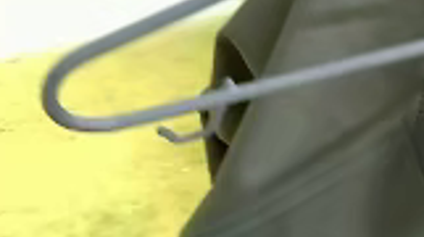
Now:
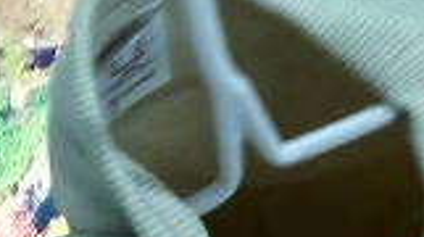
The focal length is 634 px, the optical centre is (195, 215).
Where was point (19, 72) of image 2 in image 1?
out of view
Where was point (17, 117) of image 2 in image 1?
out of view
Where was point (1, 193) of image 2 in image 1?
out of view
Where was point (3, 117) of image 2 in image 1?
out of view
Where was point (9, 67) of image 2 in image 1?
out of view
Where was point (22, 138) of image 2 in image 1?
out of view
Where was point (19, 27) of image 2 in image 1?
out of view
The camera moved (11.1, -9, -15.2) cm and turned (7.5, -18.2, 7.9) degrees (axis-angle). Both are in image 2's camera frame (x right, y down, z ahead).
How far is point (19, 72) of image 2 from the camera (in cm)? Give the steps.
Same point in image 1: out of view, so can't triangulate
Depth ≈ 57.3 cm
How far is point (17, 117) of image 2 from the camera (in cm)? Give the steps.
Same point in image 1: out of view, so can't triangulate
Depth ≈ 56.3 cm
